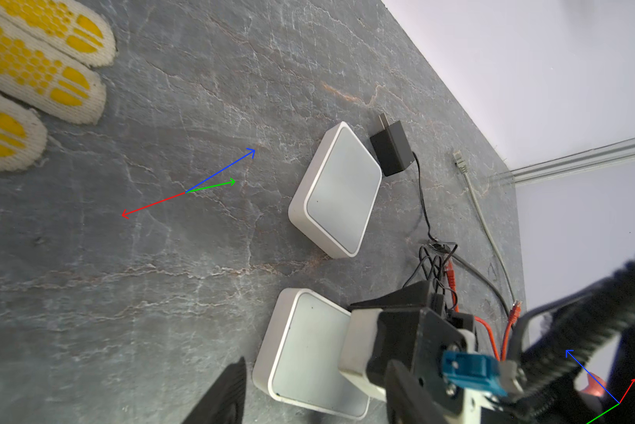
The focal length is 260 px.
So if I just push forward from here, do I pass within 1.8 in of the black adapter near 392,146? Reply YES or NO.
NO.
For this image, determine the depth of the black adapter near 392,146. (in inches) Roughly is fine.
12 in.
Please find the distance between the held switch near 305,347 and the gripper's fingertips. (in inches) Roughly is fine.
4 in.
